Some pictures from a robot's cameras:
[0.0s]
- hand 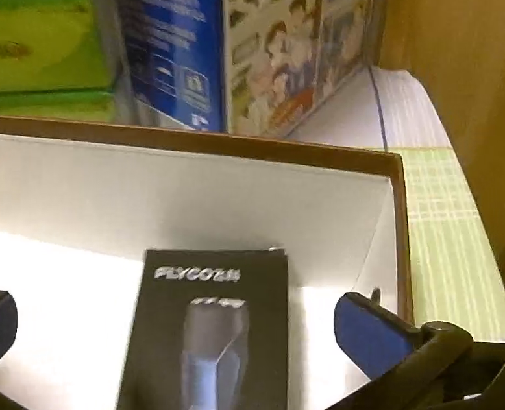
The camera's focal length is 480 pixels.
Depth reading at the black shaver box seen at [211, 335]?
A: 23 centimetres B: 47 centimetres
A
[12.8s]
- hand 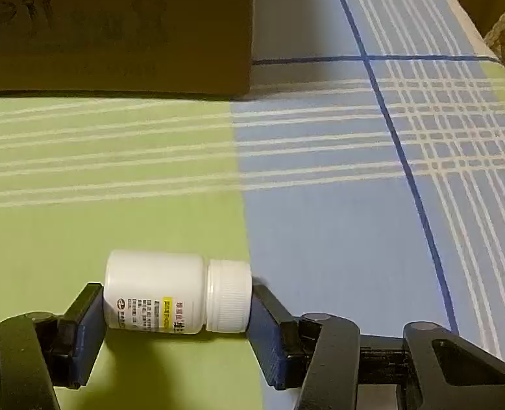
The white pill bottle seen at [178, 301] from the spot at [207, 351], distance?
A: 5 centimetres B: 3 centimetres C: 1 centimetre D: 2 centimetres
A
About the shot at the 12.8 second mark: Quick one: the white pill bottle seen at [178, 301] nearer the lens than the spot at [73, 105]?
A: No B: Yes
B
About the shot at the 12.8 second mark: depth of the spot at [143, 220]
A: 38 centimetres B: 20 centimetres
B
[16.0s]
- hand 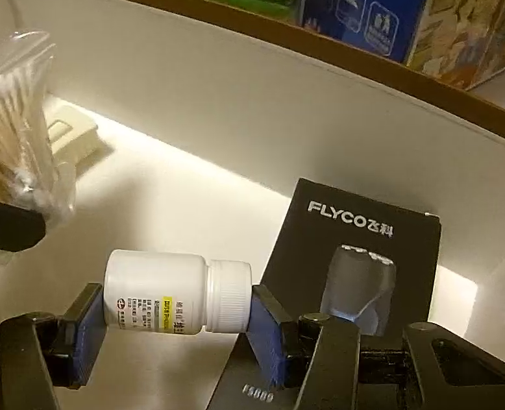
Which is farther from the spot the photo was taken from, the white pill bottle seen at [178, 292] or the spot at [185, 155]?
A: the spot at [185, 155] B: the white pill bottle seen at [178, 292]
A
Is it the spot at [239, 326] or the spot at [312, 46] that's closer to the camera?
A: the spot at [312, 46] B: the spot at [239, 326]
B
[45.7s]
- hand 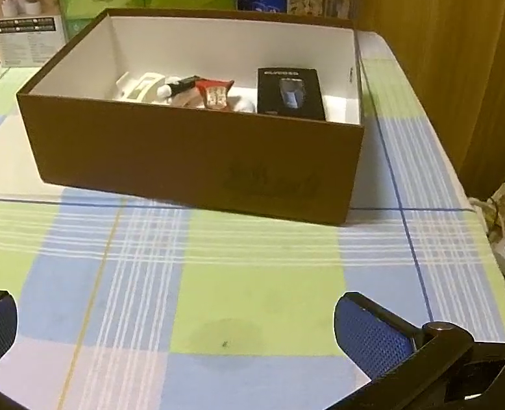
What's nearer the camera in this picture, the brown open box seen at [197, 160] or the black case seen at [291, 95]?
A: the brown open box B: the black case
A
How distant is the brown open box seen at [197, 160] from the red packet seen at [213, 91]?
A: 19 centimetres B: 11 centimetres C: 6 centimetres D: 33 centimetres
A
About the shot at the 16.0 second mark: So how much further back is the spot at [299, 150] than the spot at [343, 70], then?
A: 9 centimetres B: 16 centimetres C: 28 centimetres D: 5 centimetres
D
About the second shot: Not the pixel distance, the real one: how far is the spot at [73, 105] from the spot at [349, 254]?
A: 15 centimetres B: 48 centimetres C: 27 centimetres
A
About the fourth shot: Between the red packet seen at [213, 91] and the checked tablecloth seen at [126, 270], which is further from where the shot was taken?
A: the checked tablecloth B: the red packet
B
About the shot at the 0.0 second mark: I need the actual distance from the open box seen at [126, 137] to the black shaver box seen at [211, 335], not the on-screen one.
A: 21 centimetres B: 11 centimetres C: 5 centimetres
B
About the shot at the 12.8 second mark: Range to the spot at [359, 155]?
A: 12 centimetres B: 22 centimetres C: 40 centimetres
B
